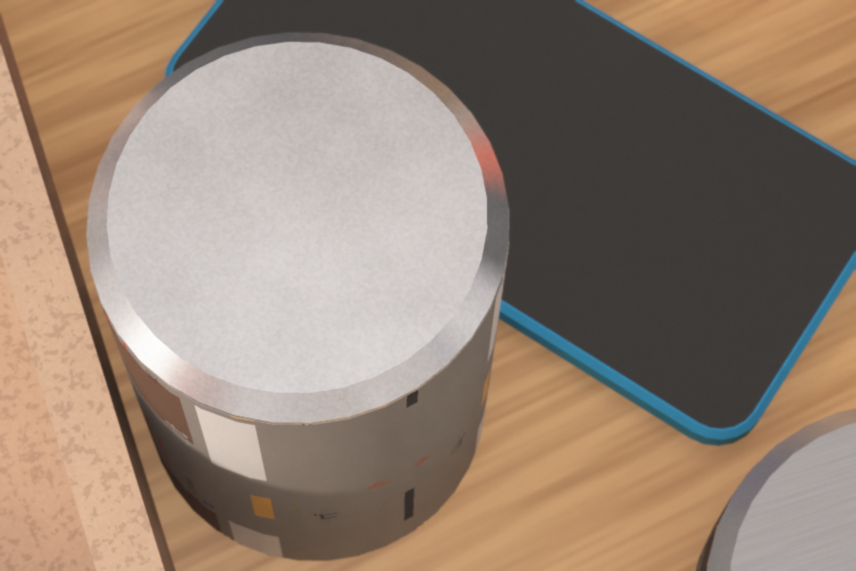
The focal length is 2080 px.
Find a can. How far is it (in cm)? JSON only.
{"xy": [304, 287], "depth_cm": 35.6}
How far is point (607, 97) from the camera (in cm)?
48.2
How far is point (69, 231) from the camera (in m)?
0.475
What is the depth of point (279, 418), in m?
0.351
